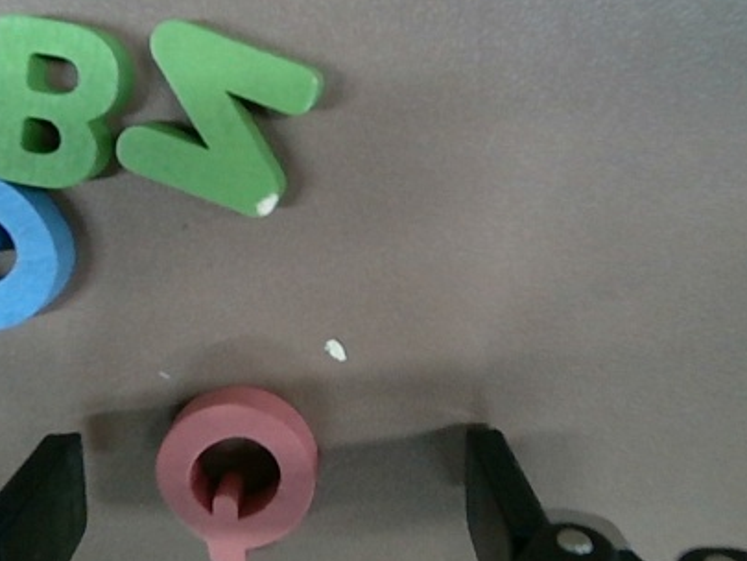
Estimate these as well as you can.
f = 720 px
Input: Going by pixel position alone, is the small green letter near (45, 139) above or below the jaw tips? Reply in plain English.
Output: In the camera image, the small green letter near (45, 139) is above the jaw tips.
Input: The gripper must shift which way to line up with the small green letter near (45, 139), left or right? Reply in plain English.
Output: Left for the small green letter near (45, 139).
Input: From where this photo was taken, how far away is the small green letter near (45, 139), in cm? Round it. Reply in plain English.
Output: 14 cm.
